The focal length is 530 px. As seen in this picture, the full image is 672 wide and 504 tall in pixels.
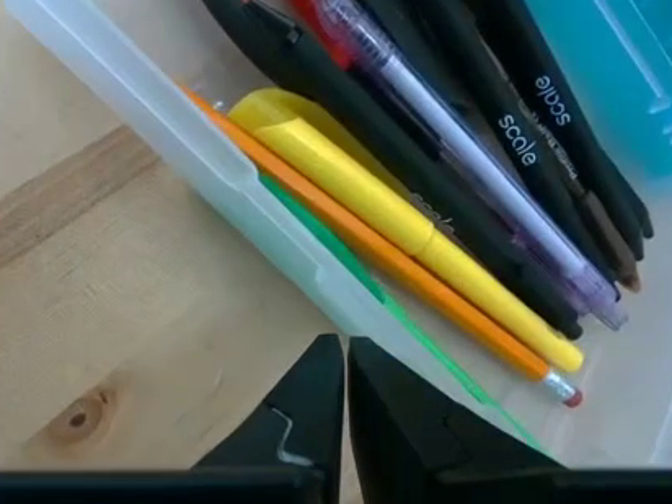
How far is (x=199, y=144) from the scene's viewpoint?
0.13 meters

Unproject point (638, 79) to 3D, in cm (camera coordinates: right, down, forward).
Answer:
(12.2, -7.0, 22.4)

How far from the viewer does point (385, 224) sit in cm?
15.3

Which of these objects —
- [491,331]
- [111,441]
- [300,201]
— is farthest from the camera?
[491,331]

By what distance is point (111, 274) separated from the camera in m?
0.12

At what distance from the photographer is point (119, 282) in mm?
125

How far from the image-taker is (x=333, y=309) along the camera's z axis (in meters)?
0.15

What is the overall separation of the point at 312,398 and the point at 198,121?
0.09 metres

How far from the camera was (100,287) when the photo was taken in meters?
0.12

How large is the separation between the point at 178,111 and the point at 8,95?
0.128 ft

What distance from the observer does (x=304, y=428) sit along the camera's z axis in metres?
0.07

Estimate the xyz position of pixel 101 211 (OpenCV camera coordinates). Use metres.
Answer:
(-0.057, -0.010, 0.125)

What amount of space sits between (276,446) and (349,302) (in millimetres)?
87

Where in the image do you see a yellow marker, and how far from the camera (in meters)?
(390,227), 0.153 meters

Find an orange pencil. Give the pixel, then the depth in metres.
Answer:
(424, 286), 0.160 metres

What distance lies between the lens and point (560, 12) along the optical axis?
213 mm

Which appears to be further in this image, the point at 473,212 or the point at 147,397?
the point at 473,212

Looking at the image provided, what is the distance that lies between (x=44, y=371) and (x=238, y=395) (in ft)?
0.15
